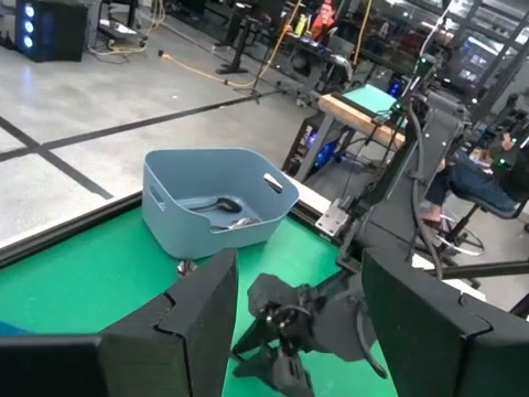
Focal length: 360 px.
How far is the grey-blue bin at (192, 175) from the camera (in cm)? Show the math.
True size ~ 28.1 cm
Edge pixels: (142, 204), (294, 204)
Size in the image = 294 - 142 = 152 px
Distance from the camera = focal length * true size / size in the image = 360 * 28.1 / 152 = 66.6 cm
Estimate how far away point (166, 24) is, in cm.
519.7
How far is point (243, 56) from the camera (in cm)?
505.7
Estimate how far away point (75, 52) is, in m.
3.042
